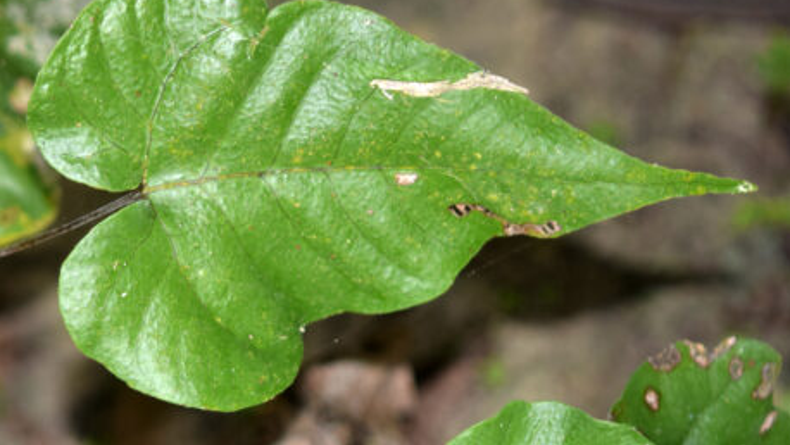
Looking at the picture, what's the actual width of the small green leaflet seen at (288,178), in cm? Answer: 5.2 centimetres
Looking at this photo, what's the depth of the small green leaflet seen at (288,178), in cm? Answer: 16.8 centimetres
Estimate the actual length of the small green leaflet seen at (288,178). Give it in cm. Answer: 9.7 centimetres
